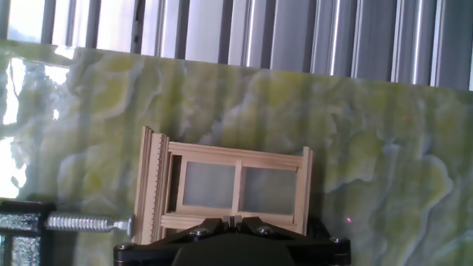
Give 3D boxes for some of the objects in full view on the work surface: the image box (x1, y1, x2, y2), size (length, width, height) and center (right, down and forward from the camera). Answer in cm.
- wooden miniature cabinet: [132, 127, 313, 245]; [14.3, 9.1, 2.7]; [-1.1, 5.0, 29.1] cm

